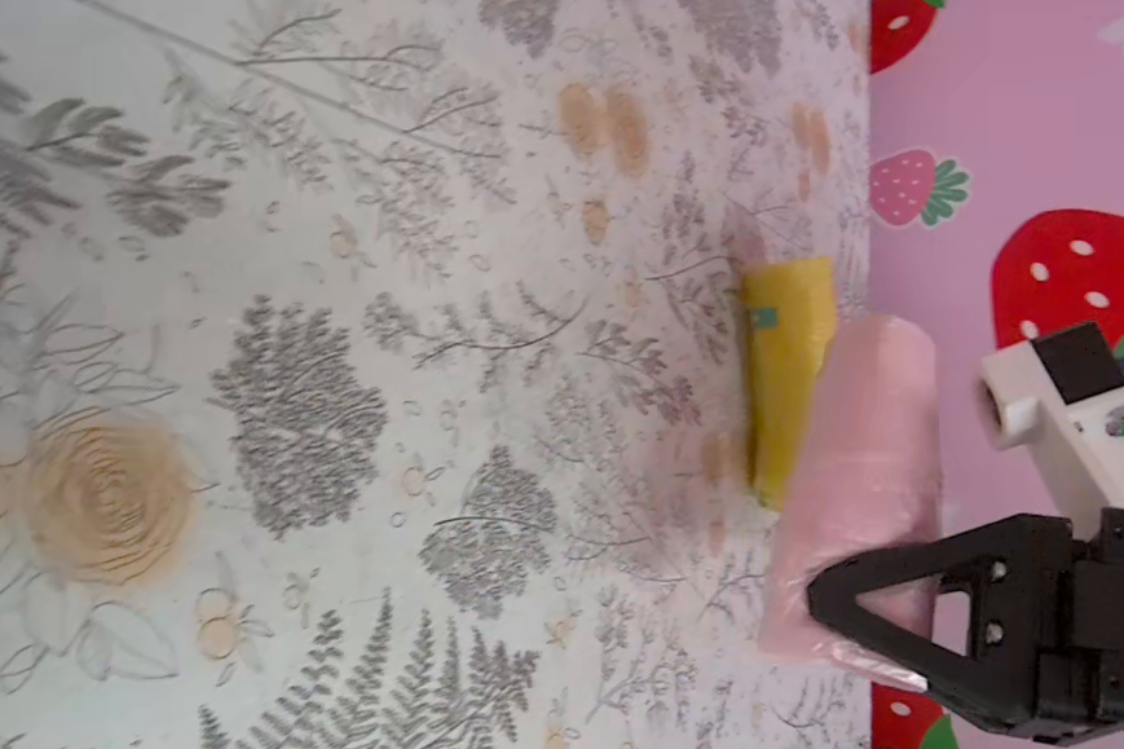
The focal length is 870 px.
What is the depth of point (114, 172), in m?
0.208
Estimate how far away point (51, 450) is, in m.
0.193
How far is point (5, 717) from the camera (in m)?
0.183
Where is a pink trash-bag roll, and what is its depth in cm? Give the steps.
Position in the image: (864, 483)
Edges: (789, 488), (938, 507)
Size in pixels = sqrt((938 - 789)^2 + (507 - 488)^2) = 150 px
Real size: about 5.8 cm
Depth = focal length * real size / size in pixels = 870 * 5.8 / 150 = 33.6 cm
